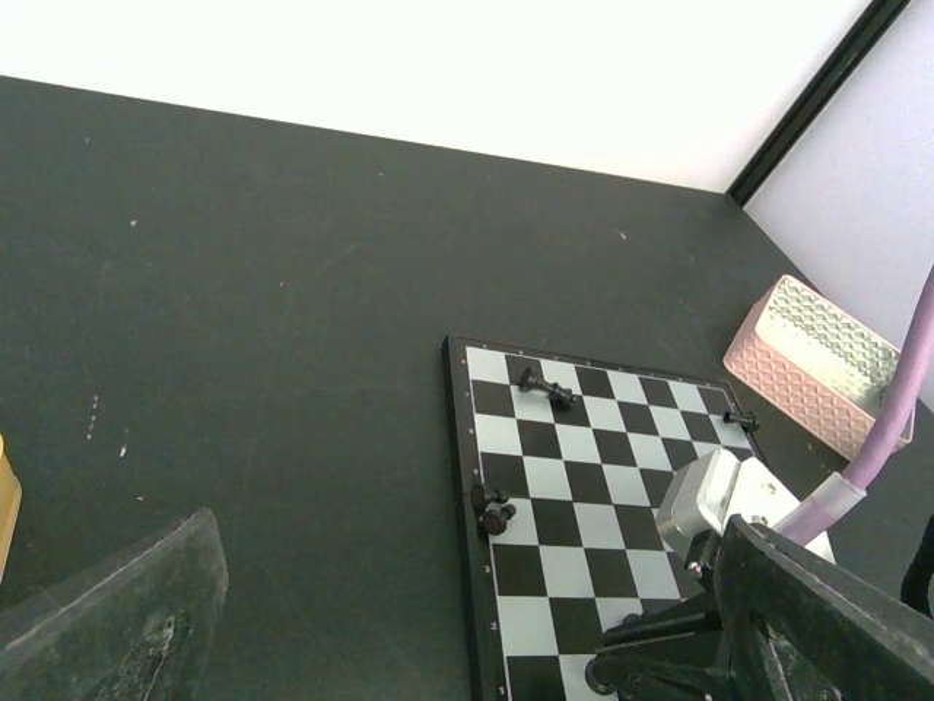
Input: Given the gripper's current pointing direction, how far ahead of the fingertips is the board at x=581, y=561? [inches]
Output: Approx. 7.6 in.
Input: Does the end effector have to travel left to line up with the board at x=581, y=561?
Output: No.
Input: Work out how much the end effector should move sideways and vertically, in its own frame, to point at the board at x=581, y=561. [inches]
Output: 2.6 in right, 7.8 in down.
